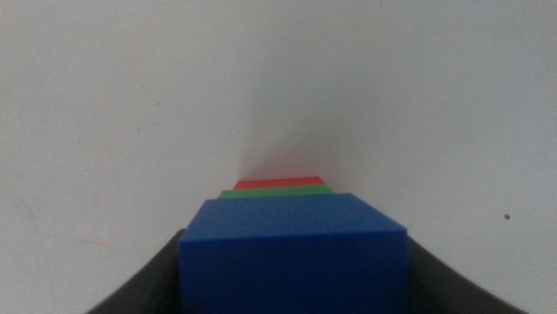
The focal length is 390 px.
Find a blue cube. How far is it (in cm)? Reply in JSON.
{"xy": [287, 254], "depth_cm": 10.2}
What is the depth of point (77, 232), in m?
0.243
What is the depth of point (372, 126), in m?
0.242
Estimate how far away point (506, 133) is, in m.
0.243
